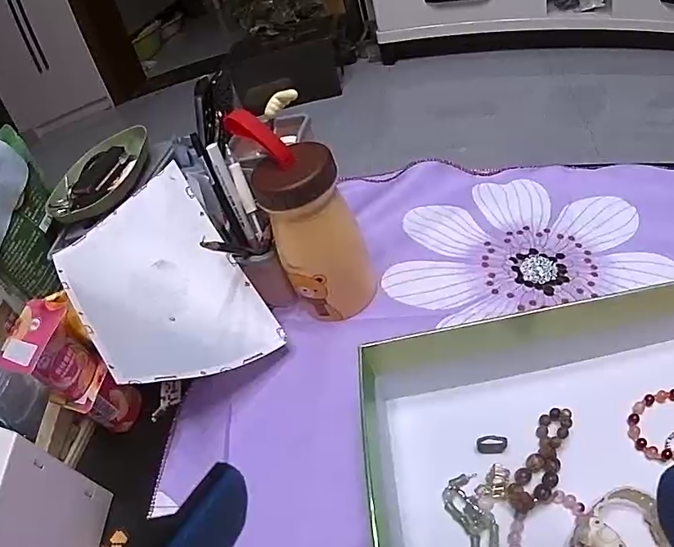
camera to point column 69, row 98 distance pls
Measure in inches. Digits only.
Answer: 90.1
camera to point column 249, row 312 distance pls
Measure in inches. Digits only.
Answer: 15.9
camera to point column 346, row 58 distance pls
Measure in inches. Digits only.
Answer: 69.5
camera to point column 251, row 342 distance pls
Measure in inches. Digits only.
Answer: 15.4
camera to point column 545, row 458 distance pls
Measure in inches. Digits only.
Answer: 11.1
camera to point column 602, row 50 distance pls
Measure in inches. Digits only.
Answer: 60.3
